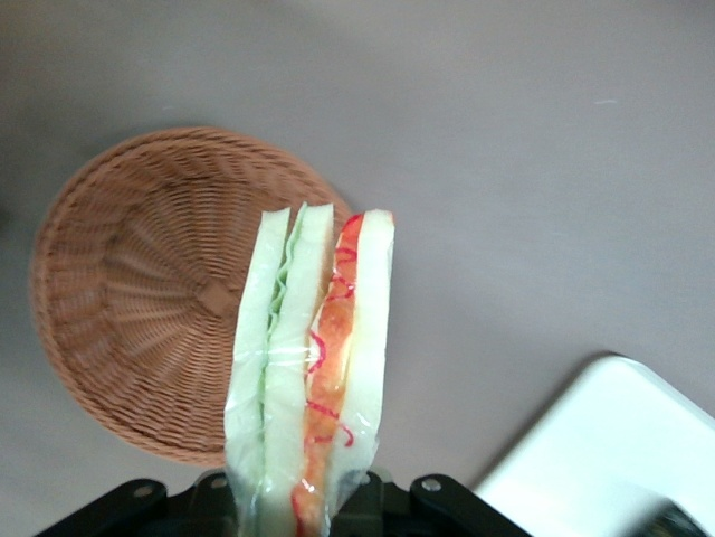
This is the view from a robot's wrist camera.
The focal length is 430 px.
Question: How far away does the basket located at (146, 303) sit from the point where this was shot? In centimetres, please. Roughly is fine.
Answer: About 39cm from the camera.

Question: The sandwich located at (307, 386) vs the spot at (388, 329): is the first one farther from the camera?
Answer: no

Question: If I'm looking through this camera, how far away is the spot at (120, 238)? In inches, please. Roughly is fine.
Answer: It's 15in away.

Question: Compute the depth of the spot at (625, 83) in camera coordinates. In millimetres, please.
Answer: 373mm.

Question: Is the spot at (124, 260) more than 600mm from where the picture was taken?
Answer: no

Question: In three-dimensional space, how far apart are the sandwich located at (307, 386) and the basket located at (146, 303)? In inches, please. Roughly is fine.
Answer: My estimate is 13in.

